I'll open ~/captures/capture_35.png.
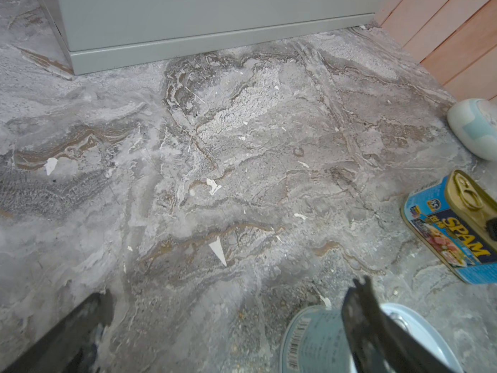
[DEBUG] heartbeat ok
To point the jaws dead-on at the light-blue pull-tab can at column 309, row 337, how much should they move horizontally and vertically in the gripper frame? Right 5.3 cm / down 6.2 cm
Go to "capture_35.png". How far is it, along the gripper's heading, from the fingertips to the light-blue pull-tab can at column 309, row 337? 2.3 cm
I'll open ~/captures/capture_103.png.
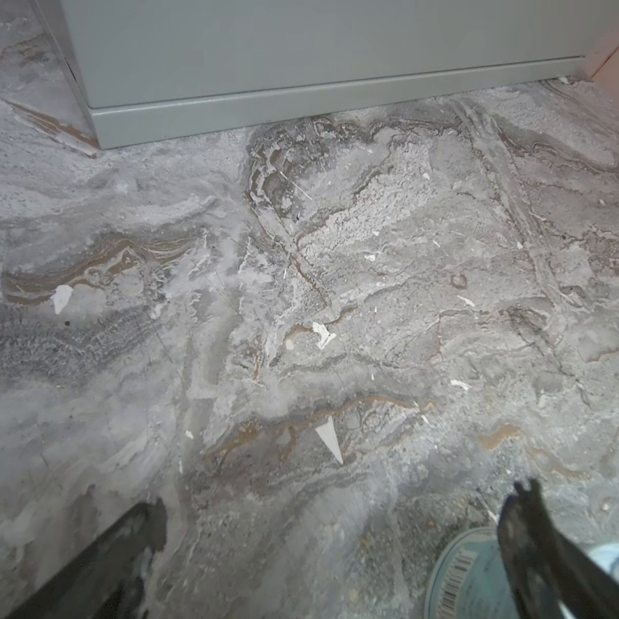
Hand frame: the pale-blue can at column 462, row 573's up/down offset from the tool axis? Down 5.9 cm
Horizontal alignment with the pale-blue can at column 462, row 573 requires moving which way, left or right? Right
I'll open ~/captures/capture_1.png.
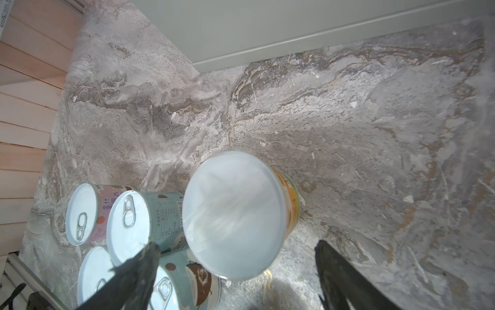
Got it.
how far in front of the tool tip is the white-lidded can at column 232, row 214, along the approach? 1.9 cm
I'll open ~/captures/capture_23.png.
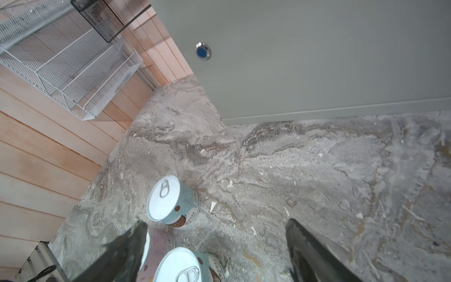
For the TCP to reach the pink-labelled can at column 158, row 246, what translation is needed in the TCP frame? Left 8.6 cm / down 16.9 cm / forward 8.9 cm
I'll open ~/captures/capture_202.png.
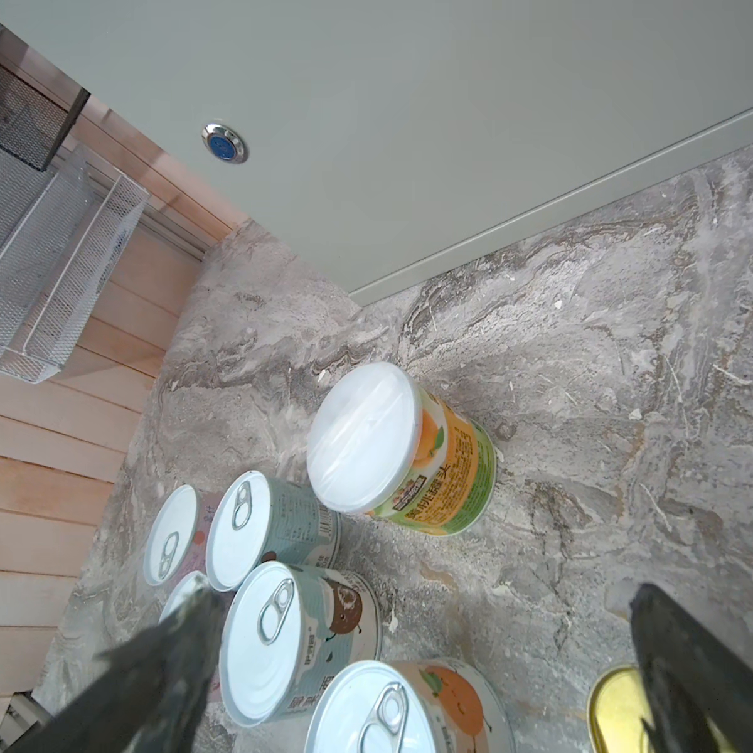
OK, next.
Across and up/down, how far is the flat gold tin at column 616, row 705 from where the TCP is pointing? Right 6.6 cm / down 7.0 cm
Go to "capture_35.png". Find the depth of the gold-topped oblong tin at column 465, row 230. 21.6 cm
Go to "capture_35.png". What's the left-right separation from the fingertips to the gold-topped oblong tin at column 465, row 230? Right 22.1 cm
